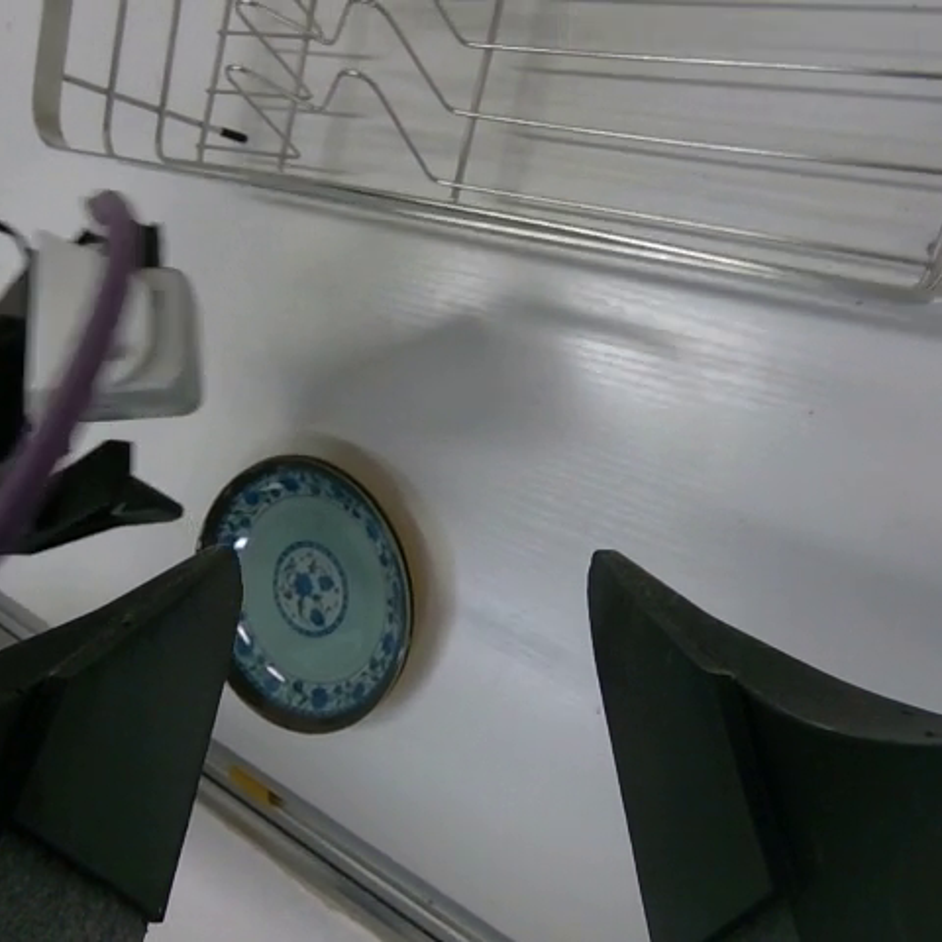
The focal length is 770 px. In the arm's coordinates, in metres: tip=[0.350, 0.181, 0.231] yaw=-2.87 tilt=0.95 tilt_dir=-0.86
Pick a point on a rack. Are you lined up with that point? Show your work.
Rack: at (858, 146)
Spot straight below the gripper: (685, 493)
Gap right in the image ≈ 0.064 m
Gap up in the image ≈ 0.134 m
Image right, in the arm's axes = (cos(yaw), sin(yaw)) = (cos(-2.87), sin(-2.87)) = (-0.963, -0.268)
Image up, in the arm's axes = (-sin(yaw), cos(yaw)) = (0.268, -0.963)
Move = gap right × image right + gap up × image up = 0.064 × (-0.963, -0.268) + 0.134 × (0.268, -0.963) = (-0.026, -0.146) m
Target = tip + move = (0.350, 0.181) + (-0.026, -0.146) = (0.324, 0.035) m
Length of the move = √((-0.026)² + (-0.146)²) = 0.148 m
Lined up (within 0.02 m)? 0.148 ≥ 0.02, so no
